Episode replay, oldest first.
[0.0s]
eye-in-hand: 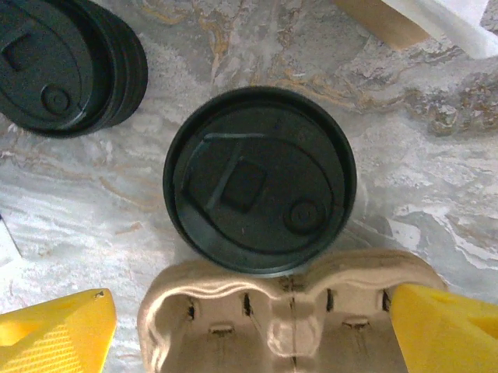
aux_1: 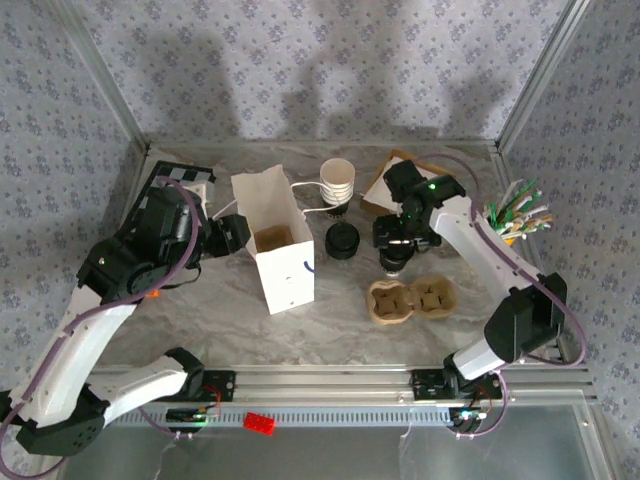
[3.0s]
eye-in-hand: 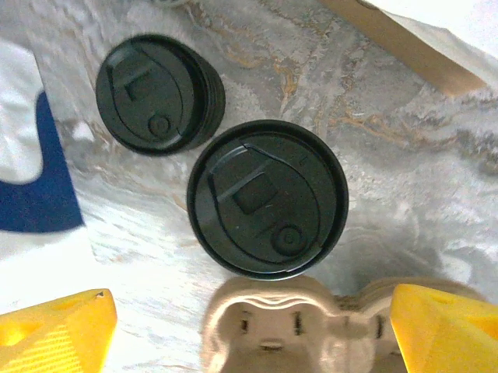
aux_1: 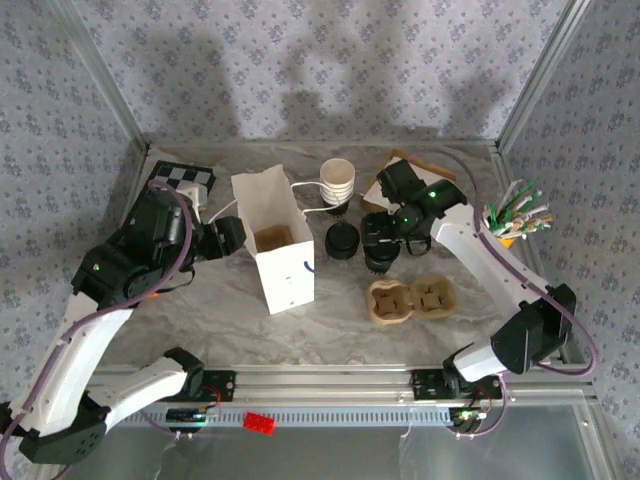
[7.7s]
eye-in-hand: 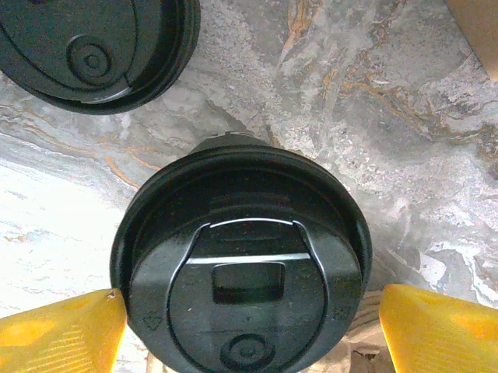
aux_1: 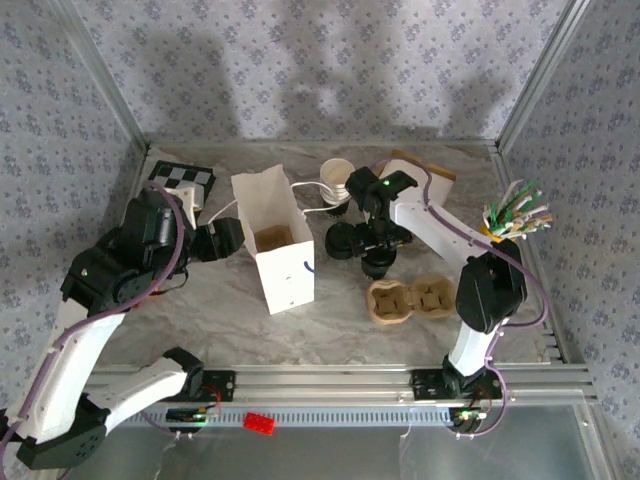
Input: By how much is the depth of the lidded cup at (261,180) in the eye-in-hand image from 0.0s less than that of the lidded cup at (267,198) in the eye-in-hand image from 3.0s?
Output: 2.6 centimeters
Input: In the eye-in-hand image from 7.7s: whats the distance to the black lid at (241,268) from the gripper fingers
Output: 1.8 centimeters
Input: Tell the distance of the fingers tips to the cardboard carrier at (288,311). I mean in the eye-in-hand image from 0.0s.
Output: 12.9 centimeters
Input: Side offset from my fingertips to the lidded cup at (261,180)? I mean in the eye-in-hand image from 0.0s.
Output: 0.4 centimeters right
